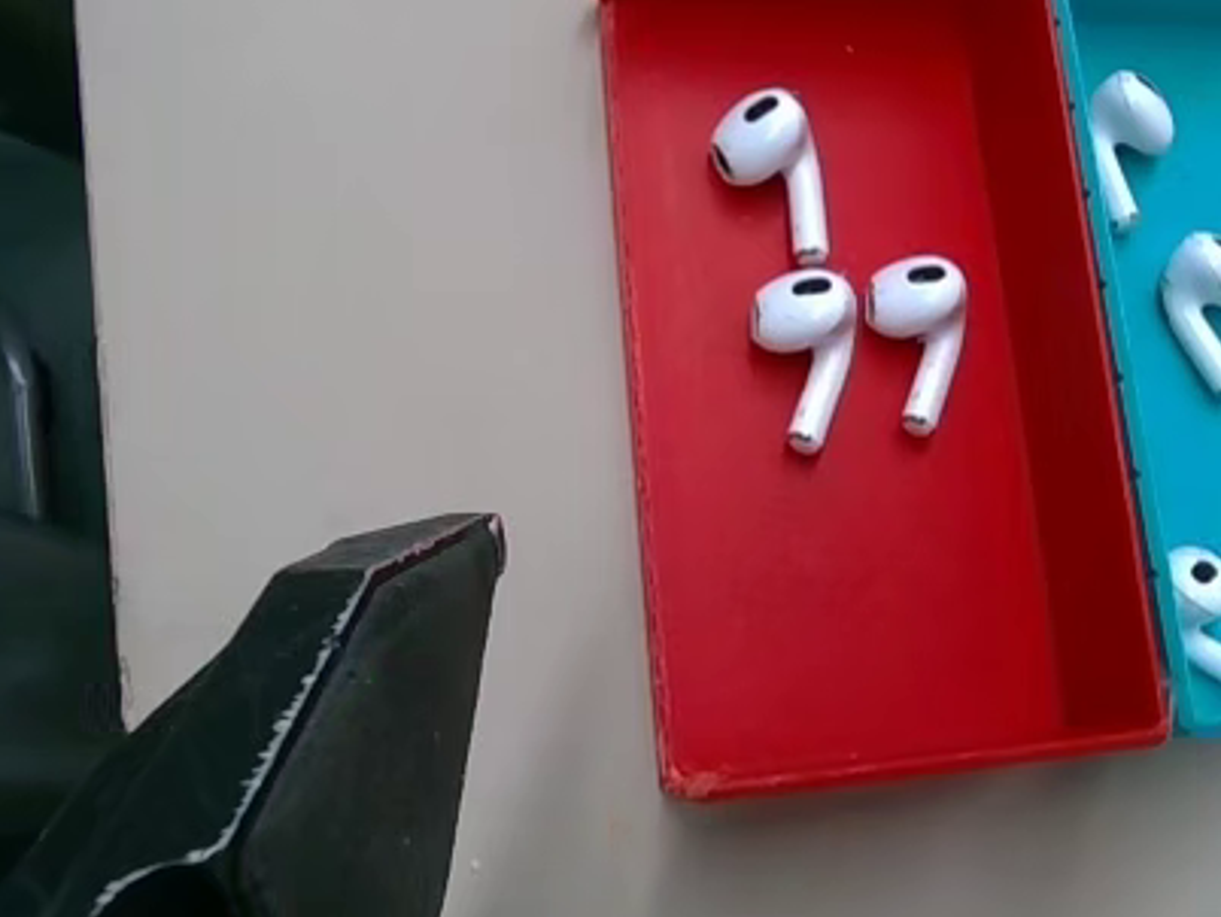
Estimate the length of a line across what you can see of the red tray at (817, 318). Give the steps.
Physical size ≈ 7.8 cm
Edges: (629, 337), (1097, 292)
Size in the image = √((1097 - 629)² + (337 - 292)²) = 470 px
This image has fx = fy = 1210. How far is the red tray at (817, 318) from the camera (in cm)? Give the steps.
Depth = focal length · physical size / size in the image = 1210 · 7.8 / 470 = 20.1 cm
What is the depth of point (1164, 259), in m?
0.23
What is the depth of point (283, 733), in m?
0.06
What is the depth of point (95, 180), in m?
0.19
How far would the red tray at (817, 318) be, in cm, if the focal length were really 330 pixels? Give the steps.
Depth = focal length · physical size / size in the image = 330 · 7.8 / 470 = 5.5 cm
